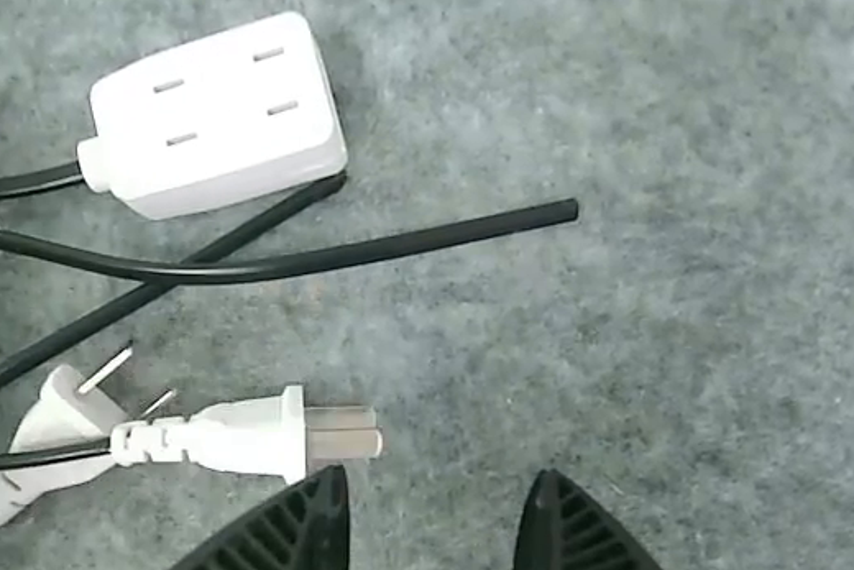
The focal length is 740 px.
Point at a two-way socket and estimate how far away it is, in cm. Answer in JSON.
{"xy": [219, 119], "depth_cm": 15.3}
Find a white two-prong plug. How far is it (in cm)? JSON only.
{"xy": [250, 436], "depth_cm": 14.9}
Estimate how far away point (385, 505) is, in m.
0.163
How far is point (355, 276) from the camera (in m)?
0.168
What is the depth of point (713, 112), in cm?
16.7
